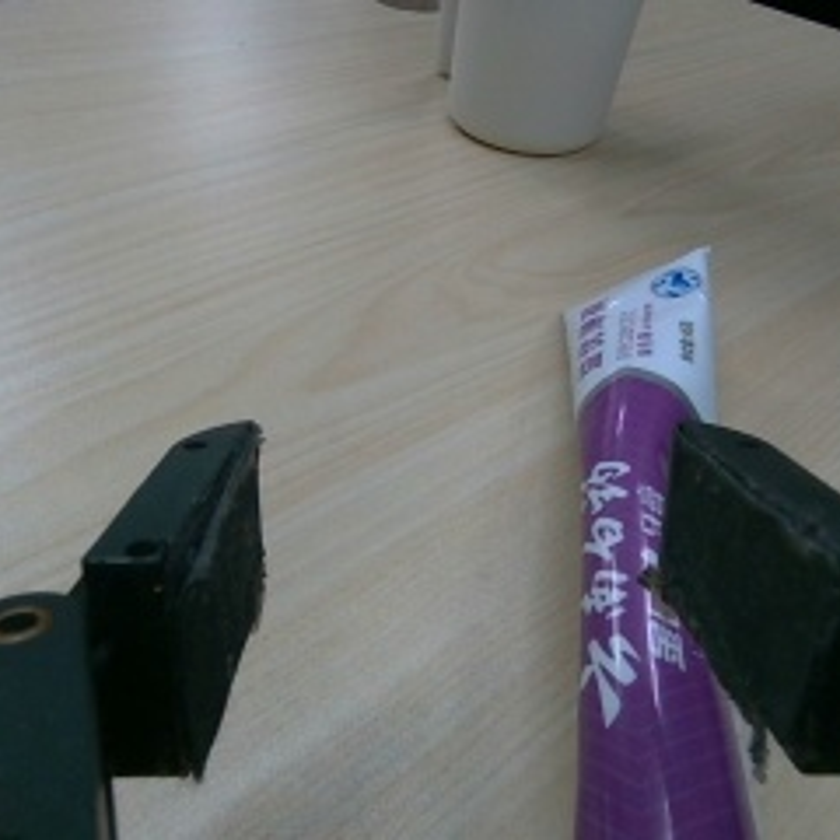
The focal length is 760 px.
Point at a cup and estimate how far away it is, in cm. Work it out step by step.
Pixel: (537, 68)
Opposite edges: (446, 78), (617, 78)
Size in the image = 617 - 446 = 171 px
Actual size ≈ 7.1 cm
Distance from the camera = focal length × actual size / size in the image = 760 × 7.1 / 171 = 31.6 cm
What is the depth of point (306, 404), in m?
0.197
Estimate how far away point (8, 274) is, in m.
0.223
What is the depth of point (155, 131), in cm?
30.1
